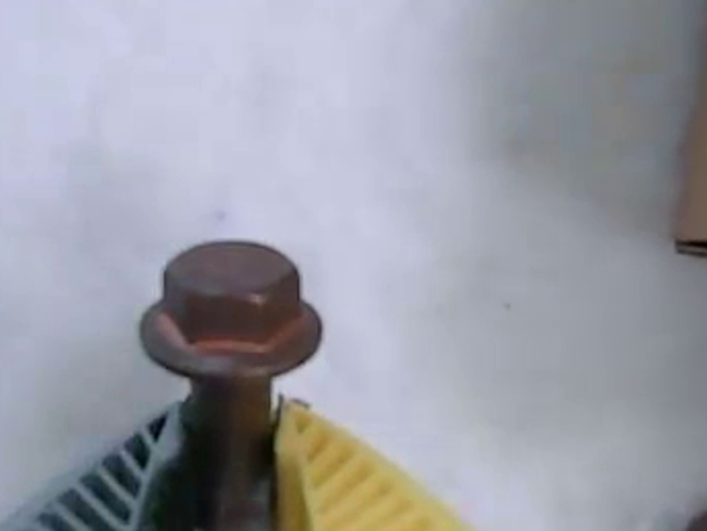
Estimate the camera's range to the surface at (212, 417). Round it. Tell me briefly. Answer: The surface at (212, 417) sits about 11 cm away.
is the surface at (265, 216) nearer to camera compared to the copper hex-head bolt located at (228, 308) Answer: no
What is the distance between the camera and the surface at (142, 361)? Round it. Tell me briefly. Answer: Estimated at 13 cm.
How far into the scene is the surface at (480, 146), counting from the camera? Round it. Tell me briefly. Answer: 13 cm, roughly.
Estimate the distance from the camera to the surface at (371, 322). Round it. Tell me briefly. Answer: Its depth is about 13 cm.
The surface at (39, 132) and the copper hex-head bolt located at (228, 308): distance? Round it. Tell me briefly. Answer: Straight line: 5 cm.
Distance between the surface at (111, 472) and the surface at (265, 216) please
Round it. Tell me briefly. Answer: I get 4 cm.
